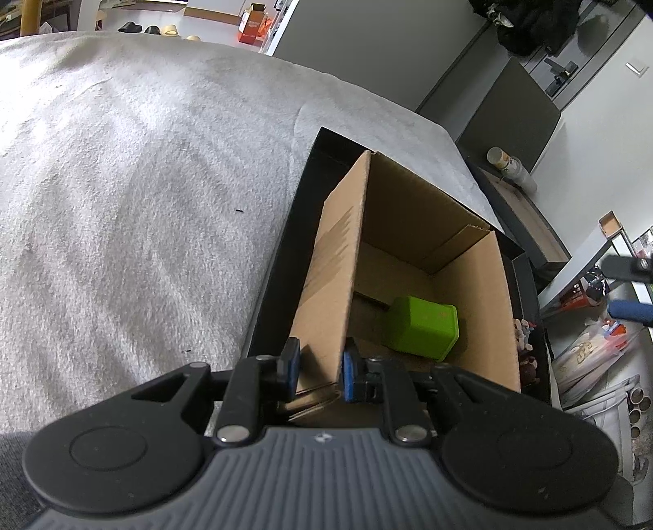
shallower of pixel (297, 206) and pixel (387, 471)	pixel (387, 471)
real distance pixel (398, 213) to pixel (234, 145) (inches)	8
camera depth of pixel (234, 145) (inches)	10
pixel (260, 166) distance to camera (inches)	10
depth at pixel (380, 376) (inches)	3
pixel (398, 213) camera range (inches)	9
